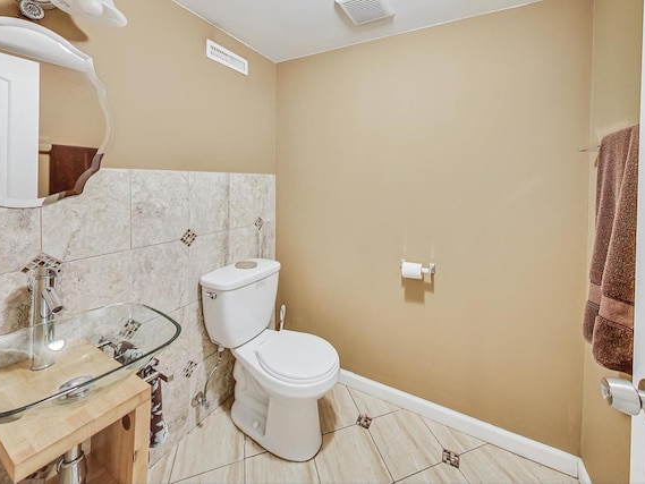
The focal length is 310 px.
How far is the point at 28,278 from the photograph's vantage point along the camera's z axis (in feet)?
3.49

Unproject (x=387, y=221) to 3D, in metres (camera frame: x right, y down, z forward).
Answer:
(0.38, -0.12, 1.79)

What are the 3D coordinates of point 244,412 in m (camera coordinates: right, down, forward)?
(-0.42, 0.93, 1.74)

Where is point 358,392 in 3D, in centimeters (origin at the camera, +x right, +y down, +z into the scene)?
(24, 96, 200)

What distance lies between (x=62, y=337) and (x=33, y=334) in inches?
3.1

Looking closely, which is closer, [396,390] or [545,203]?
[545,203]

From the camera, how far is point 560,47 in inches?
51.7

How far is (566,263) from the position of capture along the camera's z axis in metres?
1.36

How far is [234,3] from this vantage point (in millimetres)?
1488

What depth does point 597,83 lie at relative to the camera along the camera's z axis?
1.21 m

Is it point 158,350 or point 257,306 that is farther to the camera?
point 257,306

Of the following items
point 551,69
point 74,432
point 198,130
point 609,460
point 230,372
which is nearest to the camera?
point 74,432

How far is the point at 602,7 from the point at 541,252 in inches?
38.9

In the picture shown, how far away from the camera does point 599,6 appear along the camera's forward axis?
3.96ft

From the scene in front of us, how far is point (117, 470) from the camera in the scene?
41.4 inches

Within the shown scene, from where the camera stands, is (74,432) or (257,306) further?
(257,306)

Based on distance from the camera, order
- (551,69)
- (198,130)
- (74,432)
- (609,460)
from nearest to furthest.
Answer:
(74,432)
(609,460)
(551,69)
(198,130)

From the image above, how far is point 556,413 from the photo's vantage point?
143 cm

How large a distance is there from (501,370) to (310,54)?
6.90 ft

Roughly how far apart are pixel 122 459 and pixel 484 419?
5.29ft

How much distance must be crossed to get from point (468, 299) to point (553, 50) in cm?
119

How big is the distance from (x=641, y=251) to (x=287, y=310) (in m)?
1.95

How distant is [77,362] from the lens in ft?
3.45
